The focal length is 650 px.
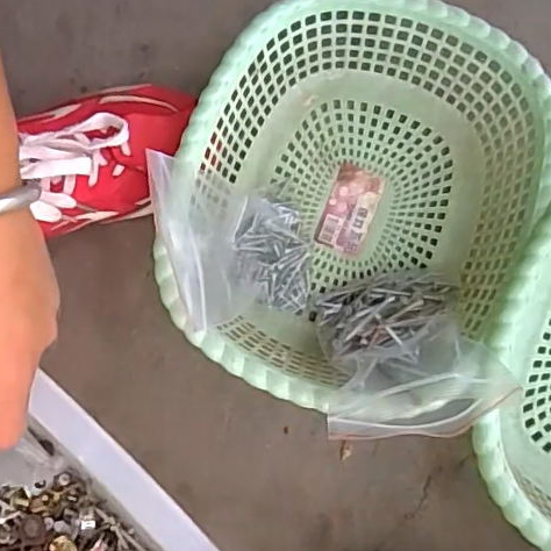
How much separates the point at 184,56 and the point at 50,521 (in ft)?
1.126

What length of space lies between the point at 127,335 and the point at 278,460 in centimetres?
13.8

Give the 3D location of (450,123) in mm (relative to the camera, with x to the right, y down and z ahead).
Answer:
(131, -113, 479)

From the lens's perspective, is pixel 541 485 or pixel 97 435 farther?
pixel 541 485

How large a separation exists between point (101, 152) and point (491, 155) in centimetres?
27.1

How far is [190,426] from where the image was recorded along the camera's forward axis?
1.496 ft

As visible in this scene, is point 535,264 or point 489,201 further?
point 489,201

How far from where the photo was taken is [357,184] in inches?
18.64

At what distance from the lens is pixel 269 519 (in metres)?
0.444

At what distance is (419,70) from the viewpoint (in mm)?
467

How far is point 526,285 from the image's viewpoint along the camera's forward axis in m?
0.384

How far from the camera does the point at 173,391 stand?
1.510 feet

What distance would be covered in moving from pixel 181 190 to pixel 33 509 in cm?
23.1

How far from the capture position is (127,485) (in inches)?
13.79

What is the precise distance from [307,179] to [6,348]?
268 millimetres

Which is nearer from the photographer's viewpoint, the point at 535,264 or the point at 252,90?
the point at 535,264

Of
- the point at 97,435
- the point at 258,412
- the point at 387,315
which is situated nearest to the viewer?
the point at 97,435

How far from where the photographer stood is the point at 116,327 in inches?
18.30

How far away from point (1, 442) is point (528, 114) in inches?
14.35

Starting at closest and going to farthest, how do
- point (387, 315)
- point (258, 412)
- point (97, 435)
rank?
point (97, 435) < point (387, 315) < point (258, 412)

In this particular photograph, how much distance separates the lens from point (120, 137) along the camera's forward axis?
420 millimetres

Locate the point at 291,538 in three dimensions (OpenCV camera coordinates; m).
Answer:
(0.011, 0.177, 0.441)

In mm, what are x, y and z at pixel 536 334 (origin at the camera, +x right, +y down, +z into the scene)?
(180, 40, 447)
